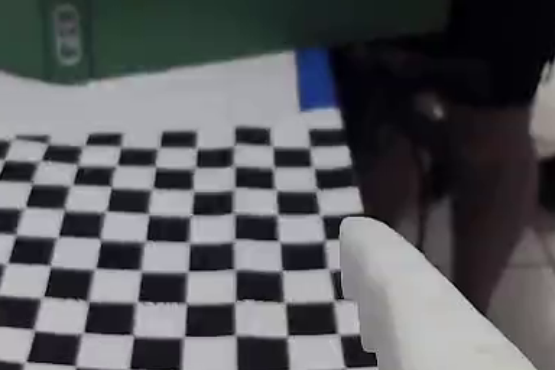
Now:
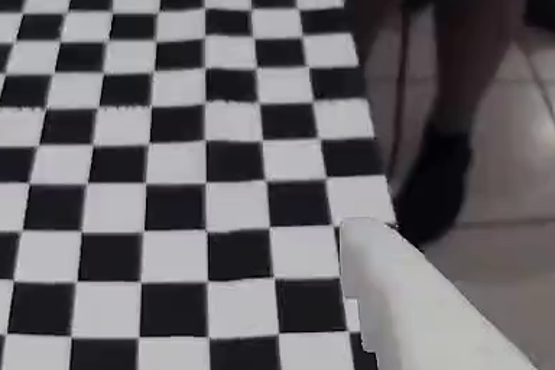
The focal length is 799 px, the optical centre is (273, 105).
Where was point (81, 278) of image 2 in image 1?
out of view
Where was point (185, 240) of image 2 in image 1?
out of view
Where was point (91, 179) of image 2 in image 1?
[132, 367]
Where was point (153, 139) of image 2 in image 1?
[189, 333]
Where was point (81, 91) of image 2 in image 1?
[122, 287]
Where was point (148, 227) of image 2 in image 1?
out of view
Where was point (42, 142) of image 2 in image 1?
[86, 331]
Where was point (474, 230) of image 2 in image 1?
out of view
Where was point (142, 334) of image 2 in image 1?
out of view
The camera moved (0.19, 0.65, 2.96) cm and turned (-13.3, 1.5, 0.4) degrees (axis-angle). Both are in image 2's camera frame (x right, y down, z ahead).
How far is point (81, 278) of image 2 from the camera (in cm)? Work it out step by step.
In image 1: out of view, so can't triangulate
Depth ≈ 23.4 cm
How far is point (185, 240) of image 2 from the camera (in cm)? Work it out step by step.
In image 1: out of view, so can't triangulate
Depth ≈ 24.7 cm
